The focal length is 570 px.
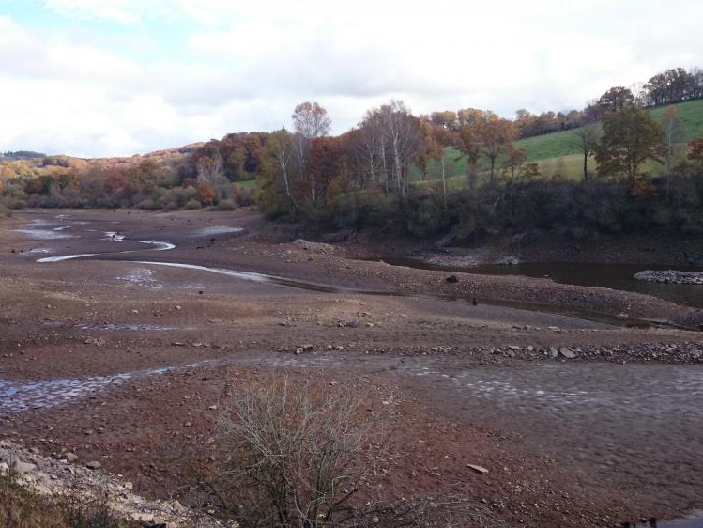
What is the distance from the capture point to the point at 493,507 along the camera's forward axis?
8.70 metres

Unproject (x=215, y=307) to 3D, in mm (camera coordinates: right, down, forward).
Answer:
(-5294, 1694, 21736)

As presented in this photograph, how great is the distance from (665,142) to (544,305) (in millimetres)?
24209

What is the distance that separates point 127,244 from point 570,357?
4332 centimetres

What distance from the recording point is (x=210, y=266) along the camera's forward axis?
37.0 m

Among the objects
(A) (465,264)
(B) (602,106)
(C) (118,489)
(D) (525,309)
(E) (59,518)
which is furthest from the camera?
(B) (602,106)

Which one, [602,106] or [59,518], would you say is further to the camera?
[602,106]

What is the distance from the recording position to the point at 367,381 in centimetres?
1391

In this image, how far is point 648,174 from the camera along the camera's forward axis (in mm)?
43607

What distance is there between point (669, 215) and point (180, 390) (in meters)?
37.3

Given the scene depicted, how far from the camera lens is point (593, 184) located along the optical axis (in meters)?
44.0

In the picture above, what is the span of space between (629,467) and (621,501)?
4.31 ft

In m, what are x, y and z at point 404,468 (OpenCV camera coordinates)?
(0.89, 3.42, 9.63)

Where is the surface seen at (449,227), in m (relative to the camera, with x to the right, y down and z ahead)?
(7.88, -2.95, 47.02)

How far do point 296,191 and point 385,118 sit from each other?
1192 centimetres

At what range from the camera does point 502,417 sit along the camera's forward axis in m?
12.3

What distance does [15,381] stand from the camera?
13480mm

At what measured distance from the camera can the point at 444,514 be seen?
23.5 ft

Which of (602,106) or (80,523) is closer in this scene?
(80,523)

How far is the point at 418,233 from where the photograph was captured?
4772cm

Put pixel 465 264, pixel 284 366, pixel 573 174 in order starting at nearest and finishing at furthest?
pixel 284 366 < pixel 465 264 < pixel 573 174

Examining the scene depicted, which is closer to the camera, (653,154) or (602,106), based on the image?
(653,154)

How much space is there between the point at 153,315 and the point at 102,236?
42089 mm
